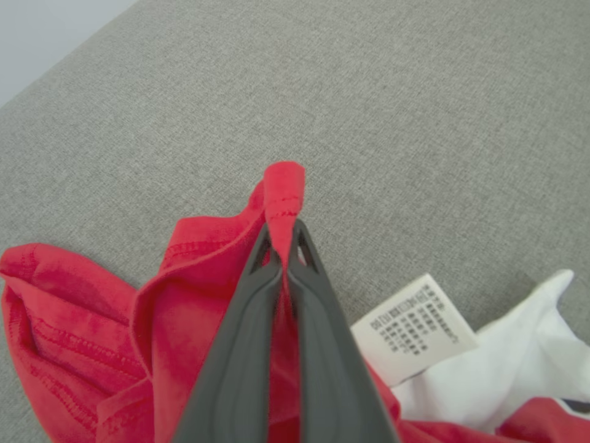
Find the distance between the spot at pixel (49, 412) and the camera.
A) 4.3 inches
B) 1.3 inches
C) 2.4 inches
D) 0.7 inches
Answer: A
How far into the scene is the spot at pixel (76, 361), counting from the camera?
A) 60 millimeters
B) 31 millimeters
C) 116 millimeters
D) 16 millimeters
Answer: C
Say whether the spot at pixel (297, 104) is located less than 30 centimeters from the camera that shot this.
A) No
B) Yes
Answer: B
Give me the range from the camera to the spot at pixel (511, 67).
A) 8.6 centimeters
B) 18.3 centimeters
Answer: B
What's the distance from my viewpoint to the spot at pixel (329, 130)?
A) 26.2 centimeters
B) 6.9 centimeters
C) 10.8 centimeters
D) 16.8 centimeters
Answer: D
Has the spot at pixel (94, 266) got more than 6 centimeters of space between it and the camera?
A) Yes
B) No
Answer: A
